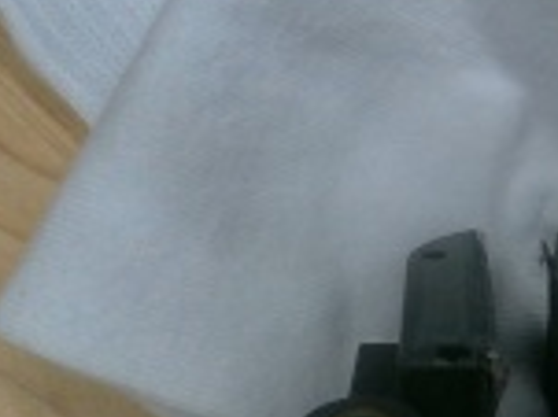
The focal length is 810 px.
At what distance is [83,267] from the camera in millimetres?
90

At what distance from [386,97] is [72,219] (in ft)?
0.127

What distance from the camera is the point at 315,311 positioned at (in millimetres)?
93

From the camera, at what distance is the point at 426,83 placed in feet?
0.327

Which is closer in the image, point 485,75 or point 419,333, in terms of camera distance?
point 419,333

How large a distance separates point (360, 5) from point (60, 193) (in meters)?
0.041

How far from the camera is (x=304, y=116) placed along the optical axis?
0.323 ft

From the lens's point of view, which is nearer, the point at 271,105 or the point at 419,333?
the point at 419,333

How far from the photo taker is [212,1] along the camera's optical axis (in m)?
0.098

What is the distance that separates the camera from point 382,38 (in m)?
0.100

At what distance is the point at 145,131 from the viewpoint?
0.093 m

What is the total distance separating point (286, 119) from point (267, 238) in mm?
14

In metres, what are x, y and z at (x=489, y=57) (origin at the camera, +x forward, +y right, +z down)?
(0.099, 0.026, -0.019)

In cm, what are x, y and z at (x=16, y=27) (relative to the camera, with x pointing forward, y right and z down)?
(12.9, -3.7, -2.6)

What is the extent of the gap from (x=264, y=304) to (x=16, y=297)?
0.025 m

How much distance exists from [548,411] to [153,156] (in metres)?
0.052

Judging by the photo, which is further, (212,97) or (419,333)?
(212,97)

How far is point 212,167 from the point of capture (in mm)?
95

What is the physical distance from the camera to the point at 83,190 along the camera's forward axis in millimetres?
91

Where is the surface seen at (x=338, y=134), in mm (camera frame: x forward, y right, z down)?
(99, 7, -9)
